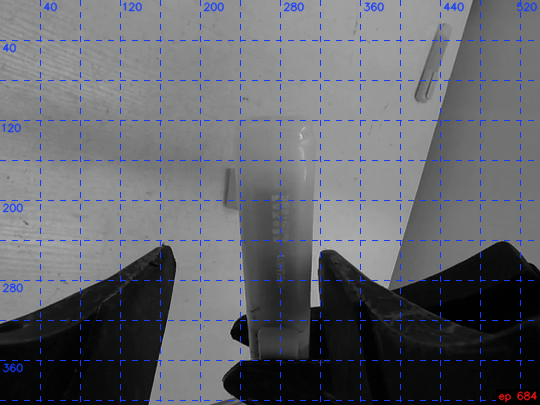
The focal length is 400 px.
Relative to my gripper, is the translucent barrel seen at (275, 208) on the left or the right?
Right.

